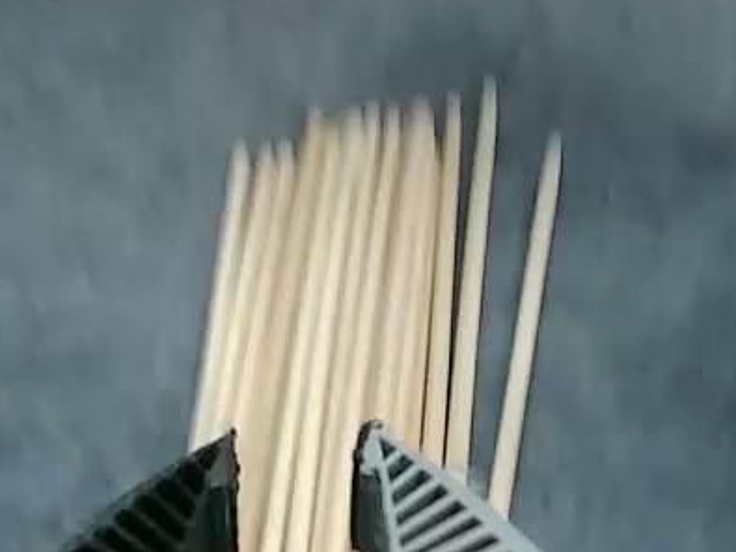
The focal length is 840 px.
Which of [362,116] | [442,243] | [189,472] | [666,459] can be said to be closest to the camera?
[189,472]

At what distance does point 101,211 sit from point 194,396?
0.08 meters

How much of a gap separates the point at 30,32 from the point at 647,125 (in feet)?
0.75

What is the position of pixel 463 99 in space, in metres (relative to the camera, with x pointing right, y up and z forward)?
(0.031, 0.059, 0.292)

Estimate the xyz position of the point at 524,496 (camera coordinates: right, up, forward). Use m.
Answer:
(0.039, -0.056, 0.214)

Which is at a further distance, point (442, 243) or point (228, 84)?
point (228, 84)

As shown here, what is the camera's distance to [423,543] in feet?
0.32

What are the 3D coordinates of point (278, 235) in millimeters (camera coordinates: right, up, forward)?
(-27, 12, 258)

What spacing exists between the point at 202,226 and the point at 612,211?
125mm

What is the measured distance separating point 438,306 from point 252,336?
5.4 centimetres

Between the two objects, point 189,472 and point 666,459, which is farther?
point 666,459

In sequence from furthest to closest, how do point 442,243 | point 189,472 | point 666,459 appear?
point 442,243 > point 666,459 > point 189,472

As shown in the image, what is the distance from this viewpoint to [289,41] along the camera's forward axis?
31.3 cm

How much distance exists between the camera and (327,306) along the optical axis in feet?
0.80

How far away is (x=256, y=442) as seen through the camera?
223 millimetres

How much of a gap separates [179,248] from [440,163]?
87mm

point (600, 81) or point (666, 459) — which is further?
point (600, 81)

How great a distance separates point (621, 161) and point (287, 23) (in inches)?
5.16

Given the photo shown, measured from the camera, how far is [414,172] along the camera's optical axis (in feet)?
0.87

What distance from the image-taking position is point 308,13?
32.2 centimetres

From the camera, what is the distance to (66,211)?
0.27 metres

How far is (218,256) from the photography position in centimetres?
25.9

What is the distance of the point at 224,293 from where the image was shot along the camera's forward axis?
0.25 meters
